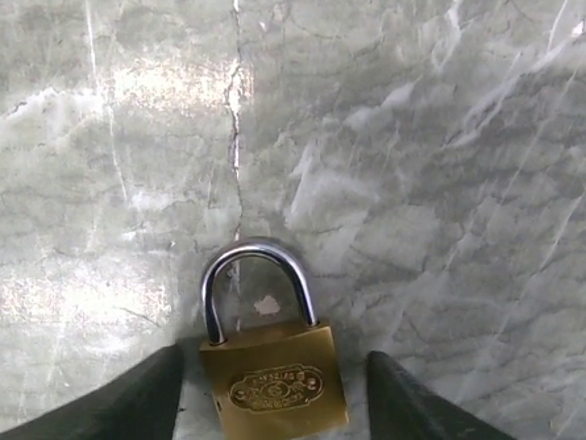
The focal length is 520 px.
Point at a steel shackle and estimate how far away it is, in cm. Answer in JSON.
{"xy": [250, 248], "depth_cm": 14.2}
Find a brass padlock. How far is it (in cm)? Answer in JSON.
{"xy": [274, 374], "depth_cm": 14.2}
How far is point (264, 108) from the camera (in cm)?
13.1
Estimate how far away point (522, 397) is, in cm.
15.6
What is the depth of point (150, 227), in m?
0.14
